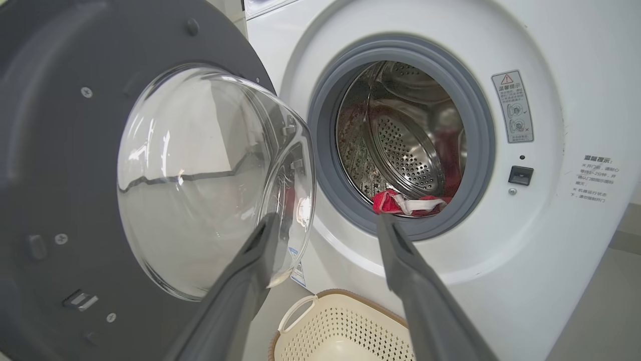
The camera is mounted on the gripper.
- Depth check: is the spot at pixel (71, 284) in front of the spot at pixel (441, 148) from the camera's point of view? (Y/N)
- Y
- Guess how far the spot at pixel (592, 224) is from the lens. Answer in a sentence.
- The depth of the spot at pixel (592, 224) is 25.1 cm.
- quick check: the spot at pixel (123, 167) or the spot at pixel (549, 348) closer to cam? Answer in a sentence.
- Checking the spot at pixel (123, 167) against the spot at pixel (549, 348), the one with less depth is the spot at pixel (123, 167).
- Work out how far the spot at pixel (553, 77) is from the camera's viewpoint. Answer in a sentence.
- The distance from the camera to the spot at pixel (553, 77) is 23.2 cm.
